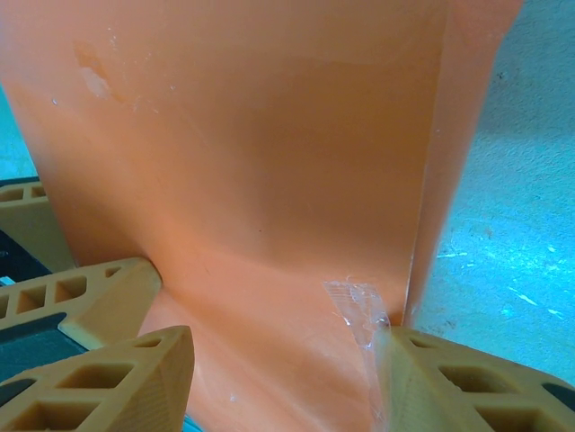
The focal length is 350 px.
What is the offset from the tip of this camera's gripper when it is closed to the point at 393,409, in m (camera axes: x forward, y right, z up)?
(-0.009, 0.025, -0.013)

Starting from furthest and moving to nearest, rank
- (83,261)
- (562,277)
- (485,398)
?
(83,261), (562,277), (485,398)

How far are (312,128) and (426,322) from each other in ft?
0.419

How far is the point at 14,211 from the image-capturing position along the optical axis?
165 millimetres

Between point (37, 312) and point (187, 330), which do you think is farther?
point (37, 312)

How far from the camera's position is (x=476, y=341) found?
15.8cm

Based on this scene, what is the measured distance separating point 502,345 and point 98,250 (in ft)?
0.586

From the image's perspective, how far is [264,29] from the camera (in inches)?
2.93

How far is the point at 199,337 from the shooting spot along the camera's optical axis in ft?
0.483

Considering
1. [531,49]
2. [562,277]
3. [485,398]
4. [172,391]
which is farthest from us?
[562,277]

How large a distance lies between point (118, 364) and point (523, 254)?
138 millimetres

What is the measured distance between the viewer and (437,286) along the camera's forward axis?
155mm

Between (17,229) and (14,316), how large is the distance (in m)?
0.074

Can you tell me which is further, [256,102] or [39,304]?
[39,304]

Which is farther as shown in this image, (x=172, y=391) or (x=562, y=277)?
(x=562, y=277)

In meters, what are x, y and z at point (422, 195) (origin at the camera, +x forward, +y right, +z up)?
(0.077, 0.030, 0.004)

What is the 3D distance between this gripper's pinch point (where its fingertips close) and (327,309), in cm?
1.6

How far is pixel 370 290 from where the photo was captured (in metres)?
0.093

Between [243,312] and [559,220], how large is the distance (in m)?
0.114

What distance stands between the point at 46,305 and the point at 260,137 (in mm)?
96

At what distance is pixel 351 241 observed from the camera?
89 mm

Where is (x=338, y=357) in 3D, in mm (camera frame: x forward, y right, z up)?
(112, 17, -46)

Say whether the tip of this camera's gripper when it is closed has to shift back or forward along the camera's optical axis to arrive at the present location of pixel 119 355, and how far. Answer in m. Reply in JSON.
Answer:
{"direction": "back", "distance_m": 0.020}

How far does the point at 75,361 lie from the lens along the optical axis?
0.072m

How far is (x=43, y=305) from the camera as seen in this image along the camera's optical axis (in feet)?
0.411

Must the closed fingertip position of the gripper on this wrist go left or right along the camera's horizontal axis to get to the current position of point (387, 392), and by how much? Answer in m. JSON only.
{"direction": "right", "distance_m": 0.025}

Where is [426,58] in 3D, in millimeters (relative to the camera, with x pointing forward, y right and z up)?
(64, 26, 28)
